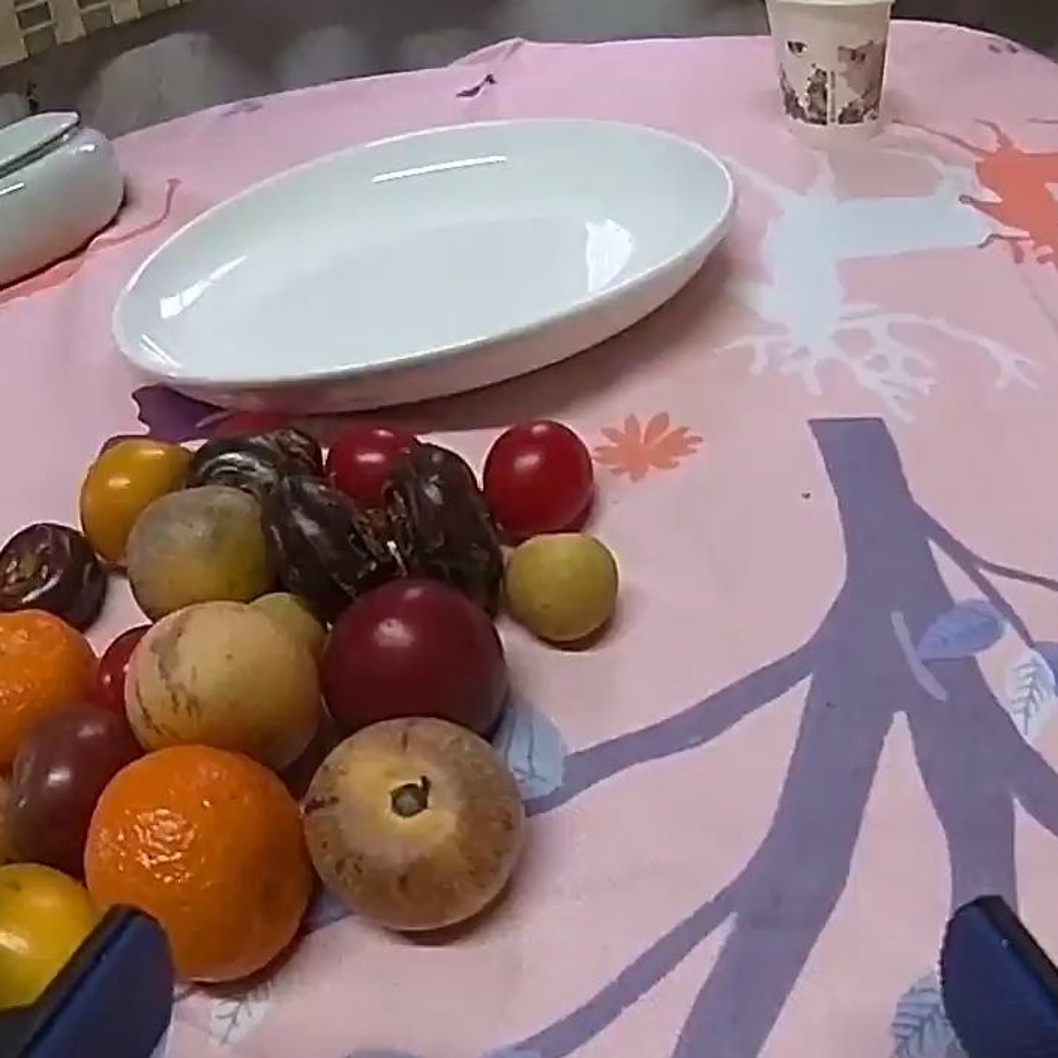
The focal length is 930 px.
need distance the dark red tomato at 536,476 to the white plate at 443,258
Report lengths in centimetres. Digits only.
18.8
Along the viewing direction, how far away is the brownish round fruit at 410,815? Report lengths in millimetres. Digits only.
165
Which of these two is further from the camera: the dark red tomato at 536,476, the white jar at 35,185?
white jar
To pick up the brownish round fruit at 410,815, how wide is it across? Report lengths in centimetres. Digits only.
4.1
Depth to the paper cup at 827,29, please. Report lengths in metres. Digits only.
0.380
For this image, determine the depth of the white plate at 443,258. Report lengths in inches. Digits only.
14.7
